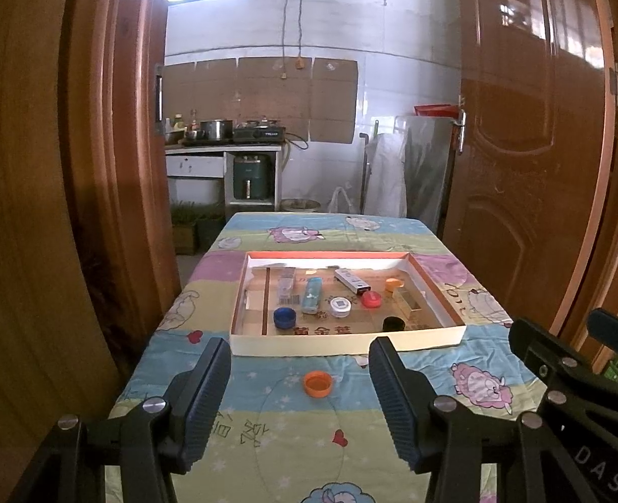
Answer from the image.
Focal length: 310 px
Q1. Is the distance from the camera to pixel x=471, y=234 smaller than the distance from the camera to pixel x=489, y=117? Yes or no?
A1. No

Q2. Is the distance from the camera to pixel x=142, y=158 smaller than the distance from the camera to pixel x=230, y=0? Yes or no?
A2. Yes

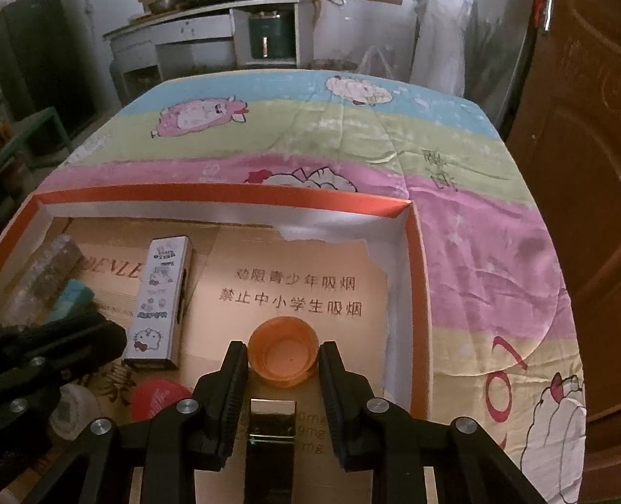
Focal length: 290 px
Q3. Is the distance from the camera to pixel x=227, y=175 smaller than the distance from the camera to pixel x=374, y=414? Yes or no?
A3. No

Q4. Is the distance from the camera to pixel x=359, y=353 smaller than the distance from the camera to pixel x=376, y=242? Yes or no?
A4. Yes

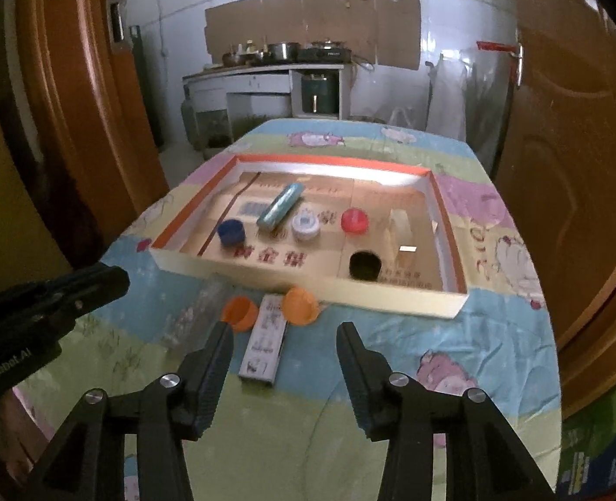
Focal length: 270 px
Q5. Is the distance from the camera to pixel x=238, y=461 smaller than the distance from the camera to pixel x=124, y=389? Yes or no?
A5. Yes

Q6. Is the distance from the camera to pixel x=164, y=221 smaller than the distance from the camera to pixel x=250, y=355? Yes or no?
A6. No

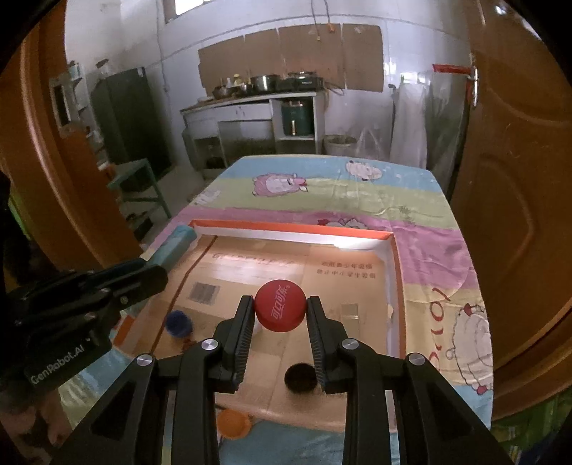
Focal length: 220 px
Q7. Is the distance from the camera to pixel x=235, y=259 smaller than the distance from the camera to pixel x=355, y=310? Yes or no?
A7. No

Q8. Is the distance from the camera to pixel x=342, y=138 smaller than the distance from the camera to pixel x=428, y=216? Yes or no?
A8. No

